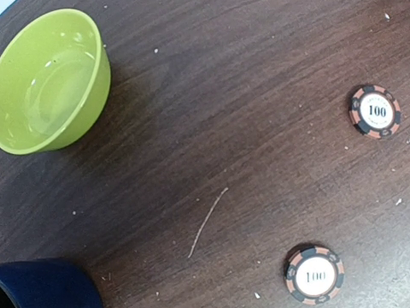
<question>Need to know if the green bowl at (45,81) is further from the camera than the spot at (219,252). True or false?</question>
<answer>True</answer>
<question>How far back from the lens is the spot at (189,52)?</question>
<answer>In this image, the depth of the spot at (189,52) is roughly 21.9 cm.</answer>
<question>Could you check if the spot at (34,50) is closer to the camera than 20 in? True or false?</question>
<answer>True</answer>
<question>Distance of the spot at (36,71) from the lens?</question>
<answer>From the viewpoint of this photo, the spot at (36,71) is 21.8 cm away.</answer>
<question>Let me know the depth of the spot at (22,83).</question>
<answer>The spot at (22,83) is at a depth of 21.2 cm.</answer>
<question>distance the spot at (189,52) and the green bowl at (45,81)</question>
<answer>The distance from the spot at (189,52) to the green bowl at (45,81) is 12.9 cm.</answer>
